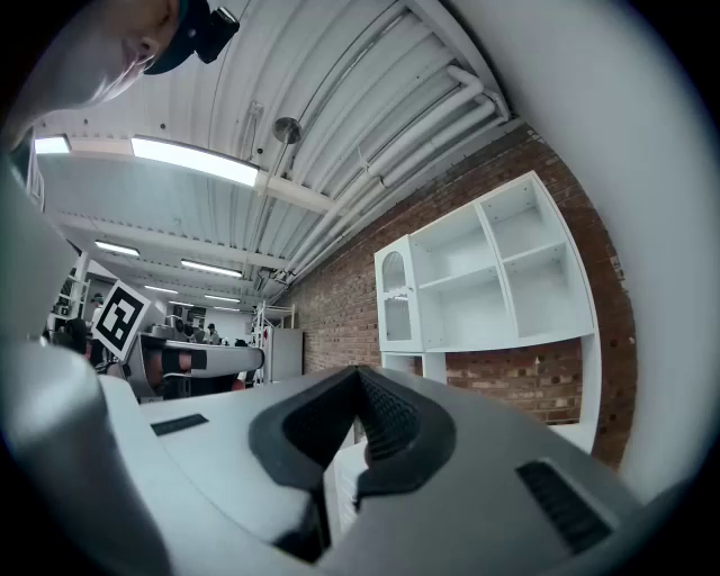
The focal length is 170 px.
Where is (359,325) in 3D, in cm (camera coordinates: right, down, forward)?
(-1.4, 41.0, 164.5)

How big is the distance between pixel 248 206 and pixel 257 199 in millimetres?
204

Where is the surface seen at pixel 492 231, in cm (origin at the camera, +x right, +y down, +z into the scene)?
(54.9, -22.2, 58.8)

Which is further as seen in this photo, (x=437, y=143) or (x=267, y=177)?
(x=267, y=177)

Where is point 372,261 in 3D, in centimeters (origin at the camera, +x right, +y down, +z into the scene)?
(12.0, -22.6, 166.7)

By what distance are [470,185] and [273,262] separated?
3.407 meters

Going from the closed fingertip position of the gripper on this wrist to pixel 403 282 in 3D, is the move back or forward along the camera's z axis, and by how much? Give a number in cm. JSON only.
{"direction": "forward", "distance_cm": 81.9}

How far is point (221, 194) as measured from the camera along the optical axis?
1.548 m

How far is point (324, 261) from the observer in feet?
8.575

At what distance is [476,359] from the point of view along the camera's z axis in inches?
31.18

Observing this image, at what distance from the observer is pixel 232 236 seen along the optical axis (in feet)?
7.844

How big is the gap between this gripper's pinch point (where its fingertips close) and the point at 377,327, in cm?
139.4

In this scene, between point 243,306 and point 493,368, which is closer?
point 493,368

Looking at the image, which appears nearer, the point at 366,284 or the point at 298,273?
the point at 366,284

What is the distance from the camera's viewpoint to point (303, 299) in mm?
3063

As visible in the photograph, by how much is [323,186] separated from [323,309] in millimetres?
1571

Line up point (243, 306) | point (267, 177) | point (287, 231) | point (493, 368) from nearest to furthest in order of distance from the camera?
1. point (493, 368)
2. point (267, 177)
3. point (287, 231)
4. point (243, 306)

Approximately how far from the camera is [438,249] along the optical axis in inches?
40.42

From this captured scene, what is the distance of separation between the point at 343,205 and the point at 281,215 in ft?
3.628

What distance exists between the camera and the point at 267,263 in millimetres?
3185

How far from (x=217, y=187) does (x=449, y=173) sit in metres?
2.375

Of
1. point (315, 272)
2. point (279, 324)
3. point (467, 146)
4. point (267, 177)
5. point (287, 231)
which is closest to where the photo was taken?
point (467, 146)

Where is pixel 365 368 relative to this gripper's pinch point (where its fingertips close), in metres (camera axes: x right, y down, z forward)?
(0.010, 0.001, -0.004)

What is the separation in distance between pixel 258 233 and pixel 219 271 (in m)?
1.383

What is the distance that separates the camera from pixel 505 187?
0.533 metres

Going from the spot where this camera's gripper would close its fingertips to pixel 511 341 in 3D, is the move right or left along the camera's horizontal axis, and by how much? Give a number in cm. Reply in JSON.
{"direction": "right", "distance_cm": 54.8}

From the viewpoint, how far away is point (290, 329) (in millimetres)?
2567
